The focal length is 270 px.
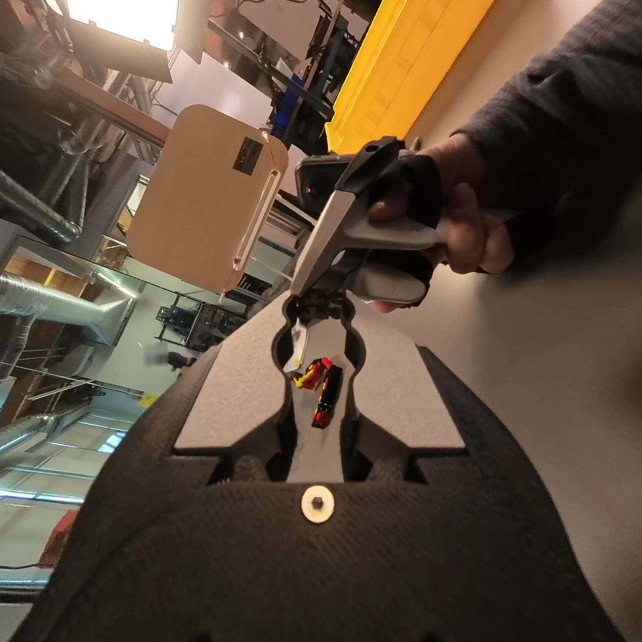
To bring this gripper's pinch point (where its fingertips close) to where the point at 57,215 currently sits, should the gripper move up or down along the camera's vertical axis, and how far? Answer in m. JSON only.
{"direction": "up", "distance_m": 1.004}

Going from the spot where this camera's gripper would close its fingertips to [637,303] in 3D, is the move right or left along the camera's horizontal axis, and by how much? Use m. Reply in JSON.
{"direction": "right", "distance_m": 0.151}

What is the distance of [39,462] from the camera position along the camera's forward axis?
4646 mm

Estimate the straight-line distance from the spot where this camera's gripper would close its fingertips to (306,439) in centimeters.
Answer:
27.2

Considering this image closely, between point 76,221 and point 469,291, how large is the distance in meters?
4.06

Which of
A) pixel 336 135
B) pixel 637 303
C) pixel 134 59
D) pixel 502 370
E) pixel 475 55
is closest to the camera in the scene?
pixel 637 303

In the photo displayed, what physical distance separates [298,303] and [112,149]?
4820 mm

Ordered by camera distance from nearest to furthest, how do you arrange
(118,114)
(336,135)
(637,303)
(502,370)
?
(637,303), (502,370), (336,135), (118,114)

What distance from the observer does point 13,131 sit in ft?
8.09

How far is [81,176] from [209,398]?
424.6 cm

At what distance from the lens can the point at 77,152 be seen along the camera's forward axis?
256.4 centimetres

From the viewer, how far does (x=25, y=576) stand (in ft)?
9.37

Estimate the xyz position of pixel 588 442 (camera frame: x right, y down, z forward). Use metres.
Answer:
(0.124, 0.056, 0.125)

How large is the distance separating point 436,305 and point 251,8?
6.72m

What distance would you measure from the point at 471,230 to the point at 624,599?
168 millimetres

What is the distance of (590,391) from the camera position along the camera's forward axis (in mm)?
132

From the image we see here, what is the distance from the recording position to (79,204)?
2.97 metres

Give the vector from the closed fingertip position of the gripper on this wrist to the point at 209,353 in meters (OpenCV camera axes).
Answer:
(-0.038, 0.026, -0.061)

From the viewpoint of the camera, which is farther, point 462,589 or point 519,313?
point 519,313

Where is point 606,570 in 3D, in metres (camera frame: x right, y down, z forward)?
(0.113, 0.099, 0.107)

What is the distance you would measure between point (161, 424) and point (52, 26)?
11.685 feet

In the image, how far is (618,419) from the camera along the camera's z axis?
4.71 inches

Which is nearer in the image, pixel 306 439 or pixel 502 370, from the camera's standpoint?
pixel 502 370

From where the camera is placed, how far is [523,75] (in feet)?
0.54

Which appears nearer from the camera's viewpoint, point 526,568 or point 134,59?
point 526,568

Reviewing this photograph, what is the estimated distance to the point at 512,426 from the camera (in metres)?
0.15

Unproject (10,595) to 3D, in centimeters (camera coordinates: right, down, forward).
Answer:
(-61.3, 54.2, 53.3)
